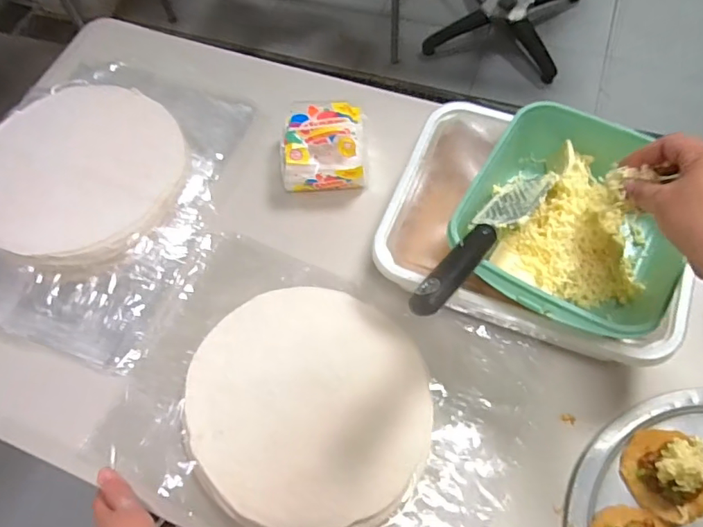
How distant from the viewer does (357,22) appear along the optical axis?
6.863 feet

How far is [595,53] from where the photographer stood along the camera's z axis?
198.6 cm

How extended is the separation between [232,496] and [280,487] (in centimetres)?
4.6

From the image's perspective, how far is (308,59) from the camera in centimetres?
220.7

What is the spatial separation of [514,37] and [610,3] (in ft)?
1.636

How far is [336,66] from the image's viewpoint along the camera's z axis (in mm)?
2203

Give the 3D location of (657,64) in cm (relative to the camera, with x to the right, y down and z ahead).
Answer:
(118.9, -77.1, 200.1)

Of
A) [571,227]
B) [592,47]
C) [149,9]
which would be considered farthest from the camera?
[149,9]

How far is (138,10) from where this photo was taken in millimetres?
2186

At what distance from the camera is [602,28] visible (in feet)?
6.732

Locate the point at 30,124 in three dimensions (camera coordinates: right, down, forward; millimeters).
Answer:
(-425, -184, 682)

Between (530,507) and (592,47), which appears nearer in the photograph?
(530,507)

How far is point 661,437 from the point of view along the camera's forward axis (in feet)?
1.649

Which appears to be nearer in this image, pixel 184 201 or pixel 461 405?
pixel 461 405

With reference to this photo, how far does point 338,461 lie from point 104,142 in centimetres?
50.6

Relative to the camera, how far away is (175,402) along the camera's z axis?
557 millimetres

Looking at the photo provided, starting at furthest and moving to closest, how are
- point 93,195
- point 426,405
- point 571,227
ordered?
point 93,195
point 426,405
point 571,227

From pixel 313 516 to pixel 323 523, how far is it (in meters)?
0.011

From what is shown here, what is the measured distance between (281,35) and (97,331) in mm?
1873

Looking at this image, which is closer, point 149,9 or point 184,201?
point 184,201

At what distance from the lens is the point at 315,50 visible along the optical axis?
7.175 feet

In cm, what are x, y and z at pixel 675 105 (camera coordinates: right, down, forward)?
(122.9, -60.1, 195.3)

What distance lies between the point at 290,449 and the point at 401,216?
10.48 inches
